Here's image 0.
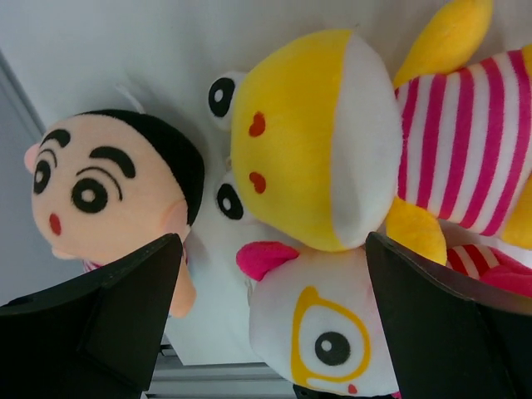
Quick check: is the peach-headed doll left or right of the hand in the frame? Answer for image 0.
left
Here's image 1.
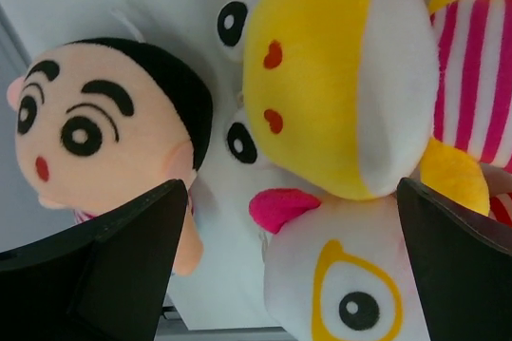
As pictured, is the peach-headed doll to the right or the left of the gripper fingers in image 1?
left
